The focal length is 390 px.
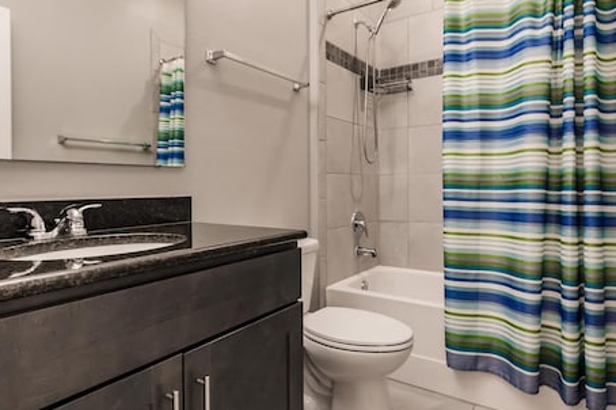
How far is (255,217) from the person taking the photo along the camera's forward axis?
1.76 m

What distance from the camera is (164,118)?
132 cm

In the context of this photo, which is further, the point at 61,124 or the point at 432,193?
the point at 432,193

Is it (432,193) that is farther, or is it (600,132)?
(432,193)

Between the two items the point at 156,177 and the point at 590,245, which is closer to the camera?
the point at 156,177

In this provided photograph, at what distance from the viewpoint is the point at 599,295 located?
1.58 metres

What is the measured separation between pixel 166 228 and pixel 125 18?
26.5 inches

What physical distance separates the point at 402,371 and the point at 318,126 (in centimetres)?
136

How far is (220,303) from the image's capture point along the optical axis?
0.85m

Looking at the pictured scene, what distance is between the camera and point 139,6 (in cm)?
122

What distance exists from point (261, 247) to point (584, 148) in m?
1.43

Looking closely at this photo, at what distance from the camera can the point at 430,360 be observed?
2.06 metres

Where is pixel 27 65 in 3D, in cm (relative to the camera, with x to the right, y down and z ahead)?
(-73, -36, 100)

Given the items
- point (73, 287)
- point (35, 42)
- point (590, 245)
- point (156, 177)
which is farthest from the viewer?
point (590, 245)

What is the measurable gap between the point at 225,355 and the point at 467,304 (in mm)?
1388

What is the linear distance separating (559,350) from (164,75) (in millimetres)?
1910

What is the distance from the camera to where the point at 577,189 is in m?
1.64

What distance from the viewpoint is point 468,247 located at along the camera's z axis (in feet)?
6.15

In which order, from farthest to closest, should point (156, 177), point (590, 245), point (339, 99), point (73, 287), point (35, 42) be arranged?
1. point (339, 99)
2. point (590, 245)
3. point (156, 177)
4. point (35, 42)
5. point (73, 287)

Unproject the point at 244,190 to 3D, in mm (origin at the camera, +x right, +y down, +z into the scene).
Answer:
(-270, -65, 1685)

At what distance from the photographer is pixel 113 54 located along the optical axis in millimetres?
1174

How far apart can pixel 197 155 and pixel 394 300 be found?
128 centimetres

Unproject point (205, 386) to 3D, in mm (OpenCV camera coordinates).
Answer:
(-205, 359, 817)
